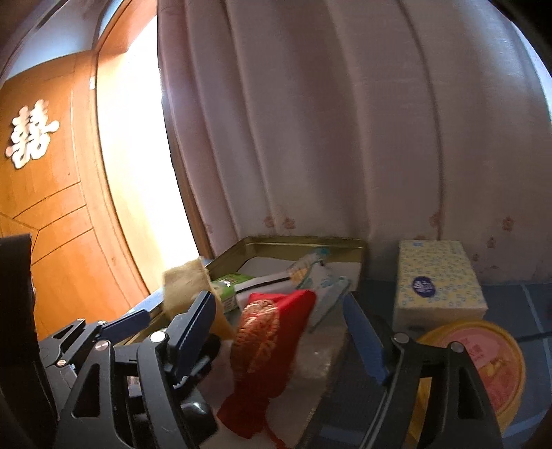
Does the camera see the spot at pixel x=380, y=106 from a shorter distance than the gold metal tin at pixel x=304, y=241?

yes

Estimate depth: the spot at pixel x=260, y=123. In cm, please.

22.3

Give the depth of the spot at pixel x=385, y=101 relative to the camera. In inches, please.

6.5

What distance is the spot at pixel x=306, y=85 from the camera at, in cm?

19.0

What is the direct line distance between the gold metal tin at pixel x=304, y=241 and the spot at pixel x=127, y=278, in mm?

1018

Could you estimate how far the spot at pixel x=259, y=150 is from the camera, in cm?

24.4

